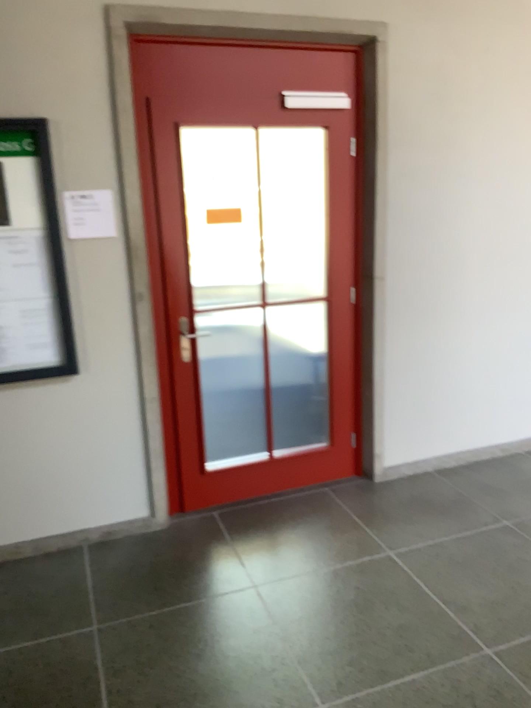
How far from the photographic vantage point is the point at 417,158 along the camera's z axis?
3242mm

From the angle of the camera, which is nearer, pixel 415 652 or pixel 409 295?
pixel 415 652

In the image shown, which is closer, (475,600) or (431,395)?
(475,600)

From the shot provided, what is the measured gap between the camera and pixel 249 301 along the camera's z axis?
3121 millimetres

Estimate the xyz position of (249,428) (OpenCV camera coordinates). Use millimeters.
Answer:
(-86, 459, 3318)

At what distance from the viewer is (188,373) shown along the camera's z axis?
3.10m

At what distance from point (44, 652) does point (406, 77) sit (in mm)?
3125

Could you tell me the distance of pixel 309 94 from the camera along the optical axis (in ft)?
9.80

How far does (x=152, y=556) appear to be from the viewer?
111 inches

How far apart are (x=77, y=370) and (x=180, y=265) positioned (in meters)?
0.71

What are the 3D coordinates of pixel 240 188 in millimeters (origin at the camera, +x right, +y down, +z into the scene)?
(-119, -796, 2998)

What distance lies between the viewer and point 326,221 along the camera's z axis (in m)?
3.24

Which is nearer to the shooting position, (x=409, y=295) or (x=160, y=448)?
(x=160, y=448)

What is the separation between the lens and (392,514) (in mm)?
3123

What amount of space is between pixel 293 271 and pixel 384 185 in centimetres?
67

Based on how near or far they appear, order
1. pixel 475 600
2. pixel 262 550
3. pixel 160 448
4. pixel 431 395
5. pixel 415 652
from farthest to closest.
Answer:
1. pixel 431 395
2. pixel 160 448
3. pixel 262 550
4. pixel 475 600
5. pixel 415 652

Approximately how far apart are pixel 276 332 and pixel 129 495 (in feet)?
3.75

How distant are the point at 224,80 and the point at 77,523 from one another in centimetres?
229

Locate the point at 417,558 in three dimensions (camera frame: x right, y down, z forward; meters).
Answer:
(0.70, 0.98, 2.74)

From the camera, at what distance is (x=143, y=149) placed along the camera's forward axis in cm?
275

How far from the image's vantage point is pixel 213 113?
9.34 feet

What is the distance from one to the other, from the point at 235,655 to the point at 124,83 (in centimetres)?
243

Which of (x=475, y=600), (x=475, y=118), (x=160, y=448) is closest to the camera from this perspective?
(x=475, y=600)
